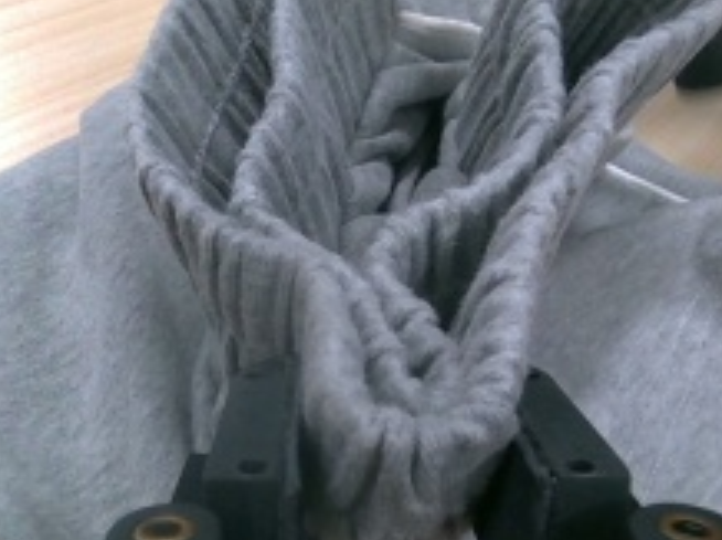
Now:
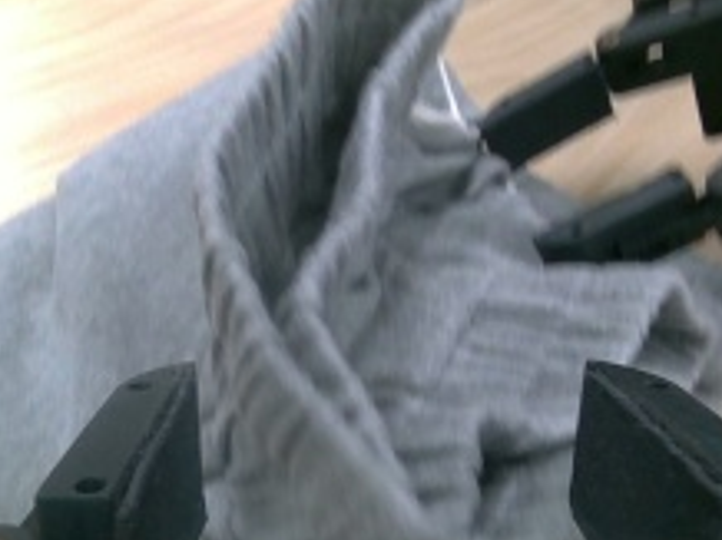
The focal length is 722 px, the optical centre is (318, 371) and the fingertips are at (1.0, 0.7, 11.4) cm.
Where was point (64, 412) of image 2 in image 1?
[91, 359]
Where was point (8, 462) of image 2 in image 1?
[27, 409]
